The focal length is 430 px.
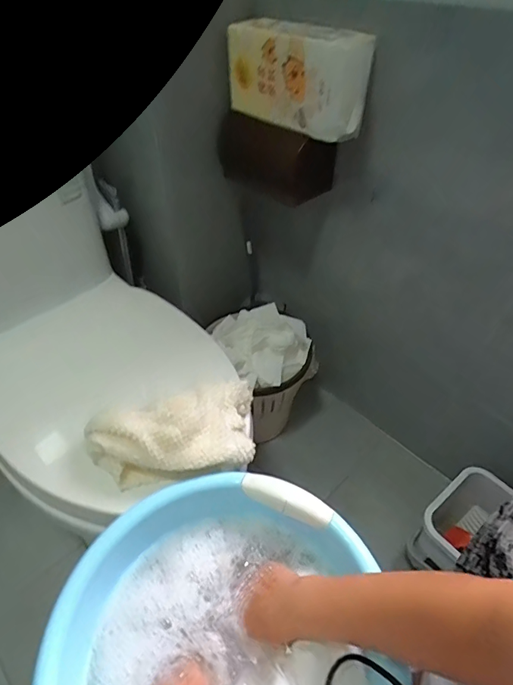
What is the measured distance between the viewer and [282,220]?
991 mm

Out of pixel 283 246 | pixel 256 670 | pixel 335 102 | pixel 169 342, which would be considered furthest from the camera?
pixel 283 246

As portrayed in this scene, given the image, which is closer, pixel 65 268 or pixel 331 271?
pixel 65 268

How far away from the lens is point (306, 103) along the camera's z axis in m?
0.676

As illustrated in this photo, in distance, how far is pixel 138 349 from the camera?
0.759m

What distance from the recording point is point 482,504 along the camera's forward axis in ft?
2.828

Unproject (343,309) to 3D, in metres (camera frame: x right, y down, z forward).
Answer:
(0.223, -0.084, 1.094)

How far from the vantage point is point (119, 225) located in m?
0.924

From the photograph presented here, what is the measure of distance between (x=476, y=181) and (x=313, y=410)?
632mm

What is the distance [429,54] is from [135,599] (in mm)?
787

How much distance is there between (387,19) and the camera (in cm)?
60.6

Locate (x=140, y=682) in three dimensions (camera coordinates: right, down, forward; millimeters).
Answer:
(-117, 341, 429)

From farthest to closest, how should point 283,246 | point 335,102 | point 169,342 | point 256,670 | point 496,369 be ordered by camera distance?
point 283,246 > point 496,369 > point 169,342 > point 335,102 > point 256,670

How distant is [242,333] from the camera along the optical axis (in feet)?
2.991

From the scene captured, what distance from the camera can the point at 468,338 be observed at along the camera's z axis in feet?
2.967

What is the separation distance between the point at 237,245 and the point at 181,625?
2.508 ft

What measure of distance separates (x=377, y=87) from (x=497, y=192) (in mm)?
358

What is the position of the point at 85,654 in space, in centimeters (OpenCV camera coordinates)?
(-17.7, 32.3, 44.2)

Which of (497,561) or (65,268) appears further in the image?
(65,268)

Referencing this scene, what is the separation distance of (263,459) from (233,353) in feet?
1.008

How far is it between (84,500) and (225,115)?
702 mm

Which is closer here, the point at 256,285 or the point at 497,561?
the point at 497,561

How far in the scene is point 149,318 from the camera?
0.780 m
